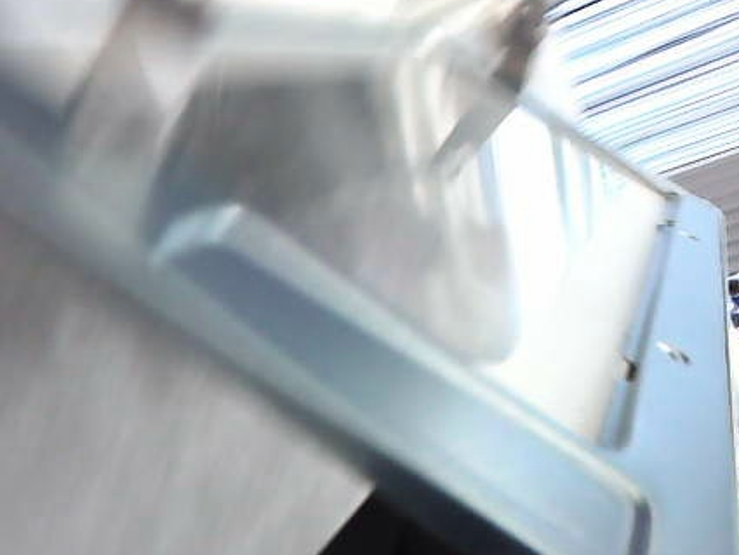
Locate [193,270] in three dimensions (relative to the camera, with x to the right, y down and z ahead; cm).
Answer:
(-2.5, -0.1, 11.2)

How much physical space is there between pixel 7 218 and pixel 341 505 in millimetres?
152

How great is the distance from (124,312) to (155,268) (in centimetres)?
11.9

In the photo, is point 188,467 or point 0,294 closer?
point 0,294

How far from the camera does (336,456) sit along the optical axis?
3.97 inches

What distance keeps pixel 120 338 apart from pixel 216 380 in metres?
0.038

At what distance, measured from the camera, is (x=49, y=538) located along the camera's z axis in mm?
184

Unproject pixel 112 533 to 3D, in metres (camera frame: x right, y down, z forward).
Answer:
(-0.064, 0.064, 0.199)

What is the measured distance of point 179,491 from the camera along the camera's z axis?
0.728 feet

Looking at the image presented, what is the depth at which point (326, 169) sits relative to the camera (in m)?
0.329

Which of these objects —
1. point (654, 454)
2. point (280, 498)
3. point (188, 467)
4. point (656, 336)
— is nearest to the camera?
point (654, 454)

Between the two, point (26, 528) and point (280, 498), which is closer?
point (26, 528)

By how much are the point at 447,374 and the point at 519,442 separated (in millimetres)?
14

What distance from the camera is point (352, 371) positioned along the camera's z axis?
0.105 metres

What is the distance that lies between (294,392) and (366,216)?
0.248 meters

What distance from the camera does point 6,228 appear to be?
7.81 inches

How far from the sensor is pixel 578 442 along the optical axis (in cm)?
10.9

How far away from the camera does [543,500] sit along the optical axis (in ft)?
0.314

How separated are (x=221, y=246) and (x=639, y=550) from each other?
0.071 meters

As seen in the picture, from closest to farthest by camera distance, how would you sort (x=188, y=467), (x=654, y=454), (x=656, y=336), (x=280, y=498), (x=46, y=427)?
(x=654, y=454) < (x=656, y=336) < (x=46, y=427) < (x=188, y=467) < (x=280, y=498)

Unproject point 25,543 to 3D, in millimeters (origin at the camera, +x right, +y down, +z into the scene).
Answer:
(-77, 60, 178)

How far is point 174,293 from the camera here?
0.361 feet

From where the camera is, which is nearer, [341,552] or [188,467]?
[341,552]
